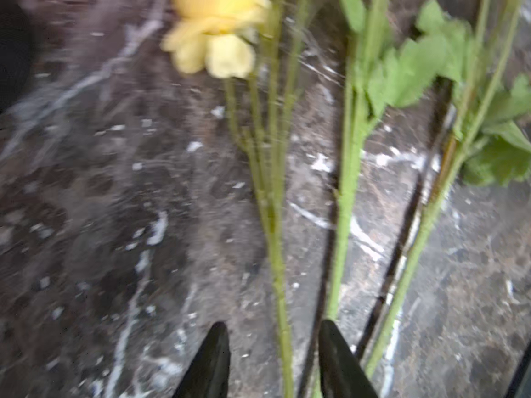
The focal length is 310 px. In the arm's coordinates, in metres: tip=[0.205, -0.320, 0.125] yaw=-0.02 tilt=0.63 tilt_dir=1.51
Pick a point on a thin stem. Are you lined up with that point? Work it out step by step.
Thin stem: pixel (279, 257)
Where the gripper would land, going straight down: (266, 270)
Error right in the image ≈ 0.009 m
Error up in the image ≈ 0.008 m
Image right, in the arm's axes = (cos(yaw), sin(yaw)) = (cos(-0.02), sin(-0.02)) = (1.000, -0.020)
Image up, in the arm's axes = (-sin(yaw), cos(yaw)) = (0.020, 1.000)
Move = error right × image right + error up × image up = 0.009 × (1.000, -0.020) + 0.008 × (0.020, 1.000) = (0.009, 0.008) m
New position = tip + move = (0.205, -0.320) + (0.009, 0.008) = (0.214, -0.312) m
Length of the move = √(0.009² + 0.008²) = 0.012 m
Lined up (within 0.02 m)? 0.012 < 0.02, so yes
